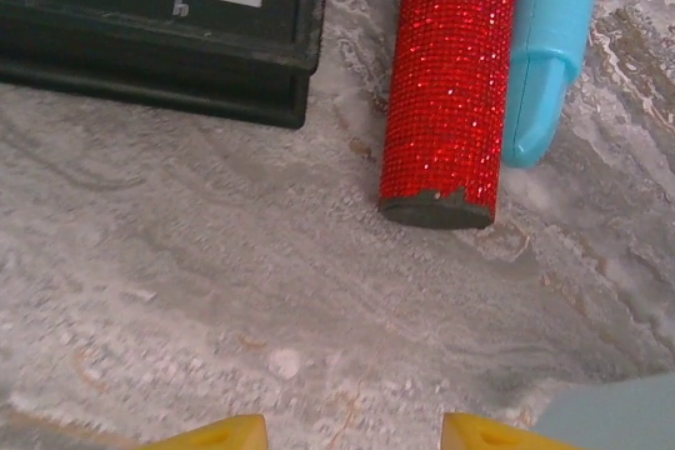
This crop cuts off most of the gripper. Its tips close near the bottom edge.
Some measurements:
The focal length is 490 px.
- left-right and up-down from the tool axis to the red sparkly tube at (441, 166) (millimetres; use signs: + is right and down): 27, -32
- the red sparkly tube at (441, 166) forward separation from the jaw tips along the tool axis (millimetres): 79
